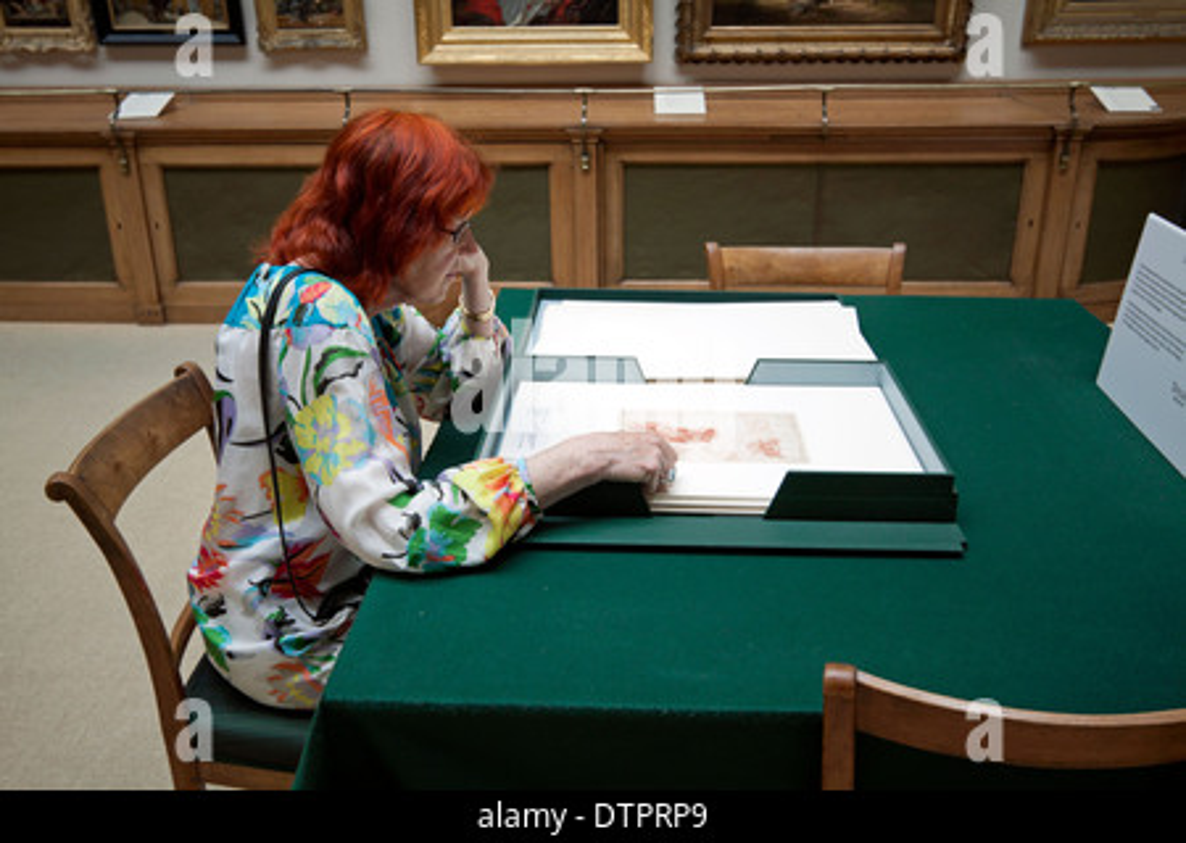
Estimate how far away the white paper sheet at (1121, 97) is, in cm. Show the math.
Opposite edges: (1090, 87), (1160, 110)
Physical size: about 33.8 cm
Size in pixels = sqrt((1160 - 1090)^2 + (110 - 87)^2) = 74 px
Focal length: about 1040 px
Depth = focal length * physical size / size in pixels = 1040 * 33.8 / 74 = 475.0 cm
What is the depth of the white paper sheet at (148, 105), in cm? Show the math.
Opposite edges: (117, 106), (169, 105)
Physical size: about 24.6 cm
Size in pixels = sqrt((169 - 117)^2 + (106 - 105)^2) = 52 px
Depth = focal length * physical size / size in pixels = 1040 * 24.6 / 52 = 492.0 cm
